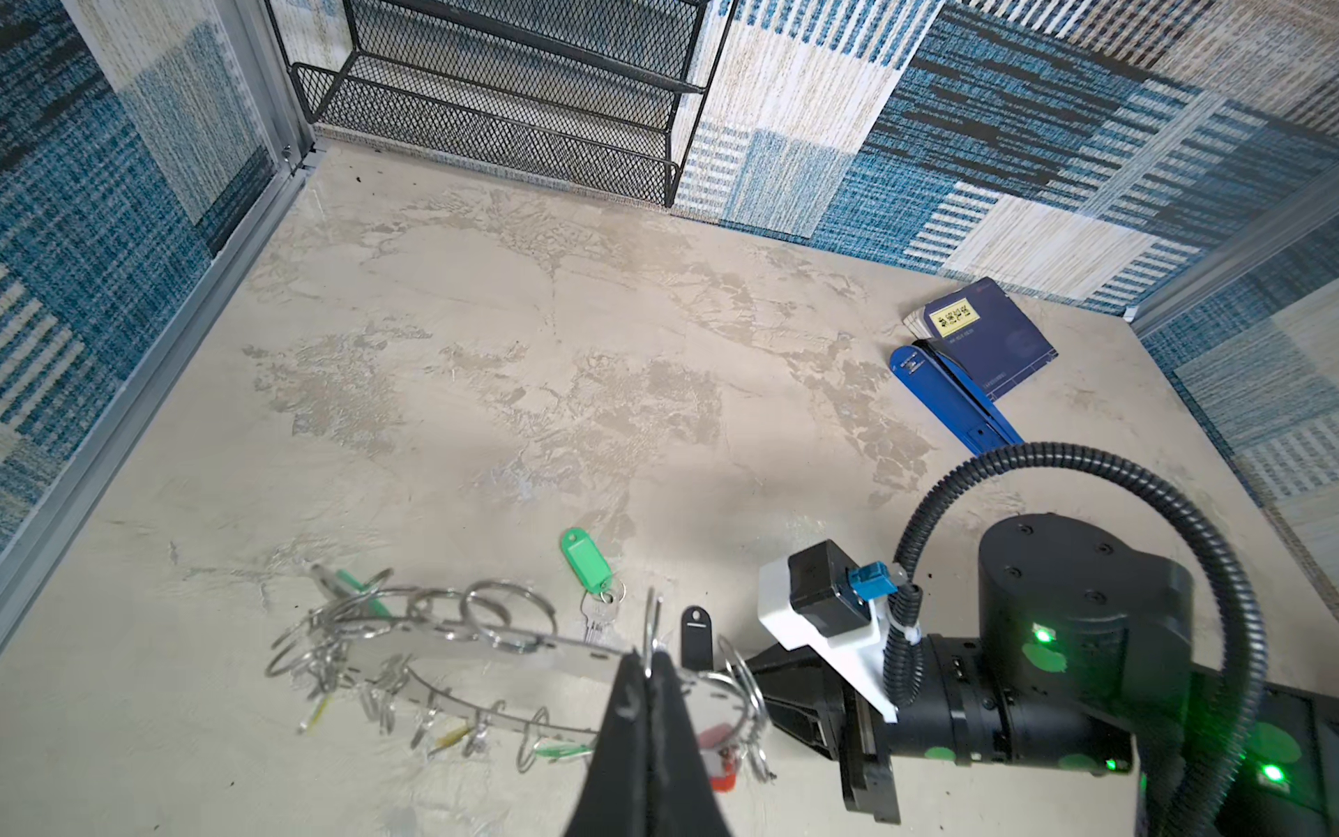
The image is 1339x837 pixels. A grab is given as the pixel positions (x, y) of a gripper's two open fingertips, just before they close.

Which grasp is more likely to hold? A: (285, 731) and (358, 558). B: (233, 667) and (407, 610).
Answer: A

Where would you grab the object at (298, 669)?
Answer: [[285, 631], [349, 629]]

